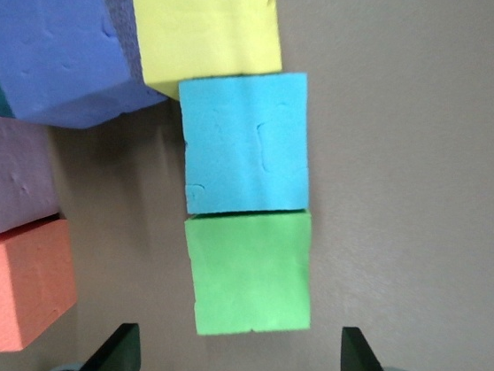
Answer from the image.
1. Give the horizontal direction the purple block at pixel (15, 183) has to move in to be centred in the image.
A: left
B: right
B: right
2. Is the blue block at pixel (245, 124) narrow enough to go between the gripper's fingers at their full opening of 4 inches?
A: Yes
B: No
A: Yes
3. Across the image, toward the blue block at pixel (245, 124), which way does the orange cube at pixel (25, 268) need to go? Left or right?
A: left
B: right
B: right
4. Which way must the orange cube at pixel (25, 268) move to reach the green block at pixel (249, 257), left or right?
A: right
B: left
A: right
5. Is the width of the green block at pixel (249, 257) smaller than 1 inch?
A: No
B: Yes
A: No
6. The green block at pixel (249, 257) is the goal: which vertical direction on screen gets the purple block at pixel (15, 183) there?
A: down
B: up
A: down
